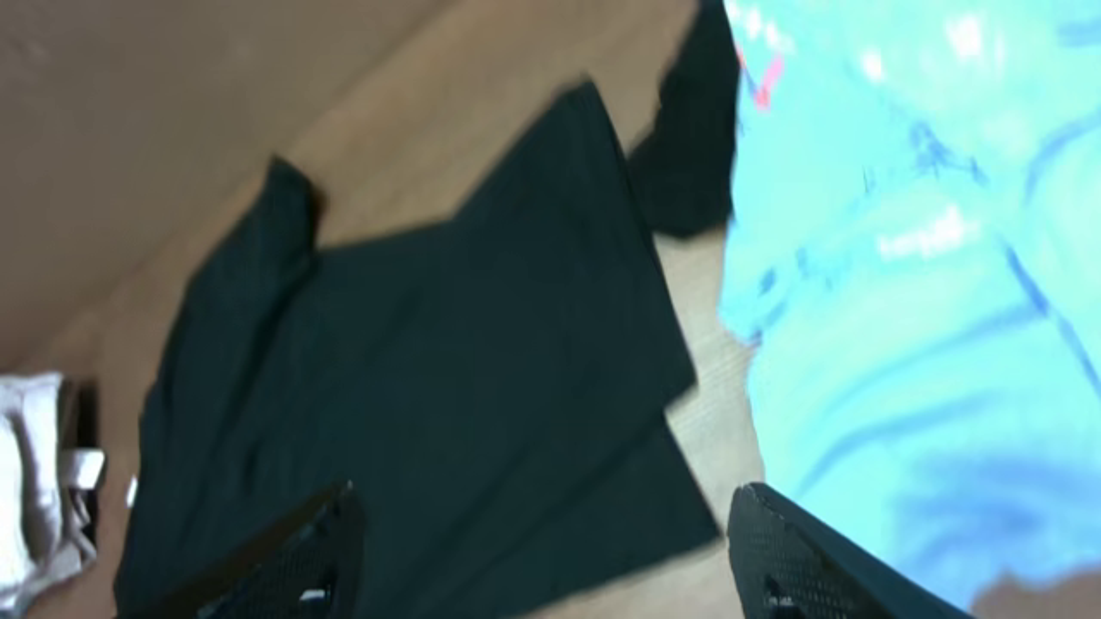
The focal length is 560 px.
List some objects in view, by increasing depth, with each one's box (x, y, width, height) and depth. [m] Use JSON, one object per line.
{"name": "light blue cloth", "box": [719, 0, 382, 609], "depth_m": 0.359}
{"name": "black folded cloth", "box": [115, 84, 602, 535], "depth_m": 0.465}
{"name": "white cloth", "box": [0, 373, 103, 241], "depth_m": 0.565}

